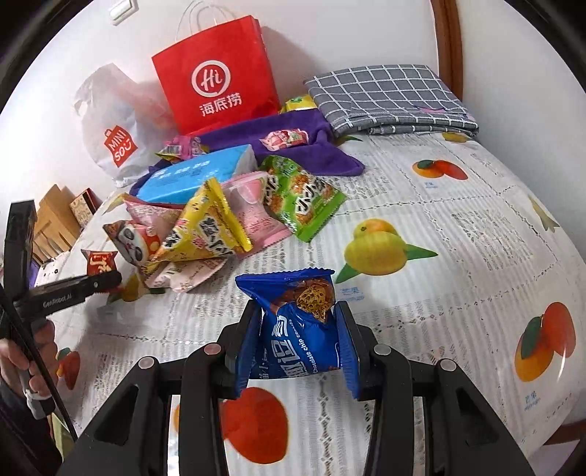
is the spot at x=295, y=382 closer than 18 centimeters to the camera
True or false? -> True
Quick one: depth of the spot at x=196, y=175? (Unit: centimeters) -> Approximately 20.7 centimeters.
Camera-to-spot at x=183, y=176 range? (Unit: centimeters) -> 21.4 centimeters from the camera.
